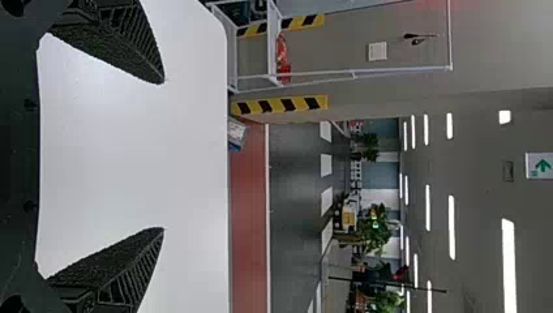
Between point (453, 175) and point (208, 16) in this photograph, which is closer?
point (208, 16)

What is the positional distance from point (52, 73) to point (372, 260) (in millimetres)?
9803

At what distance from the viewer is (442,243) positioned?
6384 mm

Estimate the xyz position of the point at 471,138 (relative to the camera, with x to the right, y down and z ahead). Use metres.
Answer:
(3.222, -0.273, 4.630)

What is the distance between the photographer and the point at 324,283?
21.205ft

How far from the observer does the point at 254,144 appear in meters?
2.87

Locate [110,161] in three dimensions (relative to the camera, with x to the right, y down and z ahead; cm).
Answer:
(-20.1, 0.7, 33.8)

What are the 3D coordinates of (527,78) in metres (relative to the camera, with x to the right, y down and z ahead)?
(1.539, -0.470, 1.715)

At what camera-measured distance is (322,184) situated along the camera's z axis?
6.95m

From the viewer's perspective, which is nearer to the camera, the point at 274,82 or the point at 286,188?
the point at 274,82

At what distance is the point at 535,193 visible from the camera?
2855 mm

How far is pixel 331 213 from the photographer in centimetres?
834.3

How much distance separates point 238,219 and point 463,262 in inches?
182.46

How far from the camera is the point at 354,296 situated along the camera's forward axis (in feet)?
34.90

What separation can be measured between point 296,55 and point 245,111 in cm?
60.5

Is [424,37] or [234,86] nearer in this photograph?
[424,37]

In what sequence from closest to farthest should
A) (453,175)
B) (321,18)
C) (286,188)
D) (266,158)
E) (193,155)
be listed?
(193,155) → (321,18) → (266,158) → (286,188) → (453,175)

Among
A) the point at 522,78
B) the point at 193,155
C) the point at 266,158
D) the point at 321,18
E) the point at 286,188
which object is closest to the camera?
the point at 193,155

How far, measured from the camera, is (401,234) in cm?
879.5

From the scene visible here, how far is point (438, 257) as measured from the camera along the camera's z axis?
22.023 feet

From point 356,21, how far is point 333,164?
692.2cm

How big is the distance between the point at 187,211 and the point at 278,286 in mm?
3366

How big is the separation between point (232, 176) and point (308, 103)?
2.857 ft
